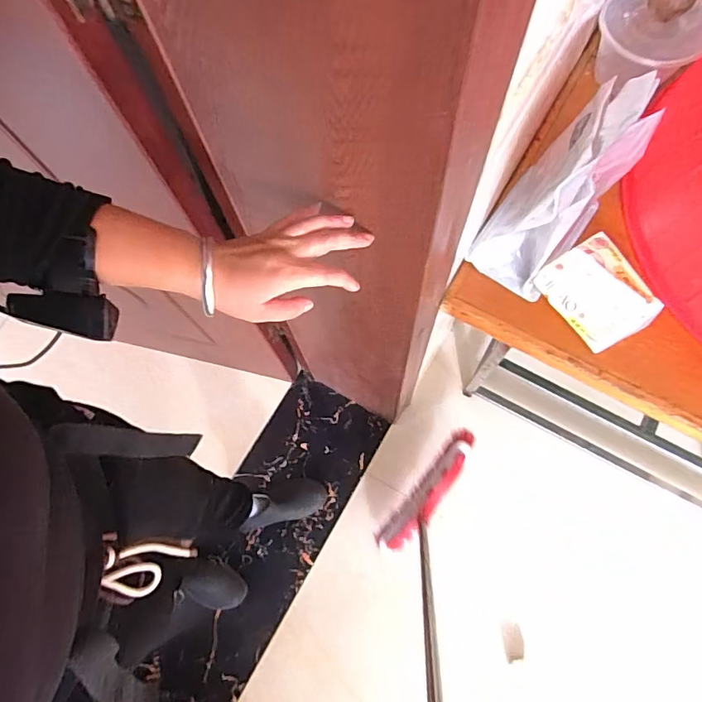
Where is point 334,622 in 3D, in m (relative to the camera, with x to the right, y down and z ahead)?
(-0.038, 0.638, 1.143)

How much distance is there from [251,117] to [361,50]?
15.5cm

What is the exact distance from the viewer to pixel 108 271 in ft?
1.224

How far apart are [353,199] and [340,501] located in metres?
0.920

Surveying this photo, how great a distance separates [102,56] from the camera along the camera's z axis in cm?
39.2

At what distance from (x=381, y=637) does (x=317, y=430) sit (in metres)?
0.494

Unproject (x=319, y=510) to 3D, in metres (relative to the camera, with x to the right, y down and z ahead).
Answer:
(-0.078, 0.388, 1.186)

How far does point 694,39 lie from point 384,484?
101.7 centimetres

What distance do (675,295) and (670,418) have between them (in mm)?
154

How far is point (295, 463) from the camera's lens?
1.230m

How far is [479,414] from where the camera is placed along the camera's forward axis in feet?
3.922

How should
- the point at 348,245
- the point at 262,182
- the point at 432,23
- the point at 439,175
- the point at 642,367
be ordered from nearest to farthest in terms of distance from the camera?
the point at 432,23, the point at 439,175, the point at 348,245, the point at 262,182, the point at 642,367

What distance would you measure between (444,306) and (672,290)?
0.919 ft

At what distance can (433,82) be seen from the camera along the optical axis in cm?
26.7

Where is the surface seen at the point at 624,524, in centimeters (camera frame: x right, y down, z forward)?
(63.6, 40.3, 113.2)

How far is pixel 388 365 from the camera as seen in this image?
0.773 m

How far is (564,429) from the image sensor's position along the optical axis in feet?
3.746

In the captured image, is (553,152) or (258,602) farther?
(258,602)

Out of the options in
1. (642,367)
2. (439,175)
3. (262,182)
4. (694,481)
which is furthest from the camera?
(694,481)

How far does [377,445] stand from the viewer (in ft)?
4.008

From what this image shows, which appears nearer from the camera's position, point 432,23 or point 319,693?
point 432,23

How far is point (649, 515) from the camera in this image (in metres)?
1.131

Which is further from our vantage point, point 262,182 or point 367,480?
point 367,480
